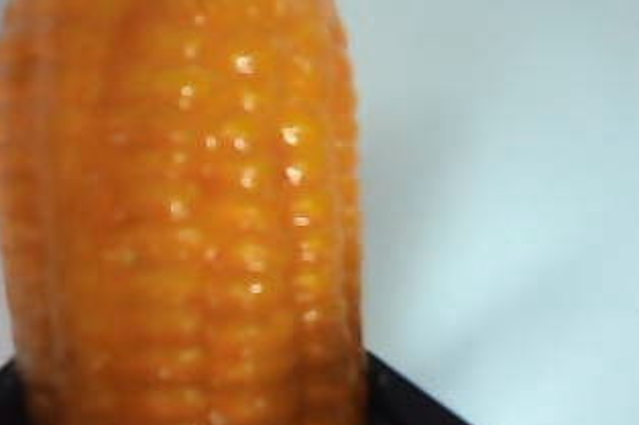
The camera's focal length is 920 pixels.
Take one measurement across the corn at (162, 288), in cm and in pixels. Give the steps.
Physical size: about 4.4 cm
Edges: (7, 294), (359, 281)
Size in pixels = sqrt((359 - 7)^2 + (294 - 281)^2) = 352 px
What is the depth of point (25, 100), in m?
0.109
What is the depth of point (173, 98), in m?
0.102
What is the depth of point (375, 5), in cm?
17.0
